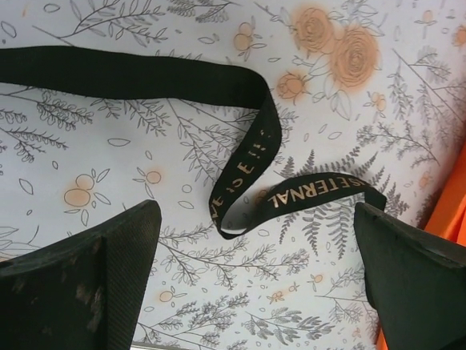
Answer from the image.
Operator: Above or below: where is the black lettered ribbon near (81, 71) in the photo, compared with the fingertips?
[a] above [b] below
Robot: [a] above
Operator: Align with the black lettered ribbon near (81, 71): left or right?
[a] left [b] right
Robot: [a] left
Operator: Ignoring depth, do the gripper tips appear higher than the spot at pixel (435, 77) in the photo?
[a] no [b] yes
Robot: [a] no
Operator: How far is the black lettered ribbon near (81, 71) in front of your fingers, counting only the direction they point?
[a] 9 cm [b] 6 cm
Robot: [b] 6 cm
